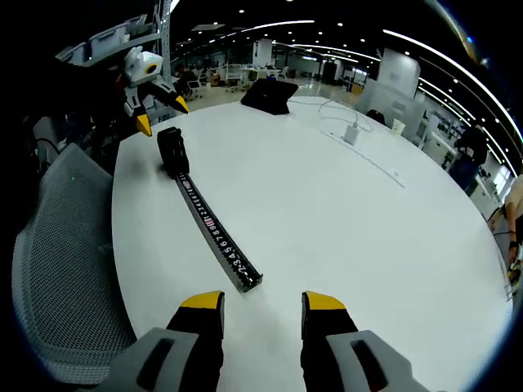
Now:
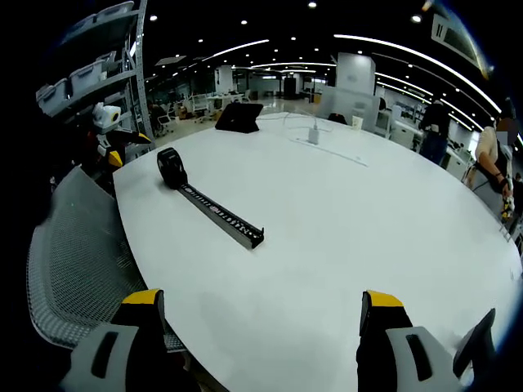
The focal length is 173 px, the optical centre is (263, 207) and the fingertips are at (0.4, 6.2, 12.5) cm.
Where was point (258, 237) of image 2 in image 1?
[254, 280]
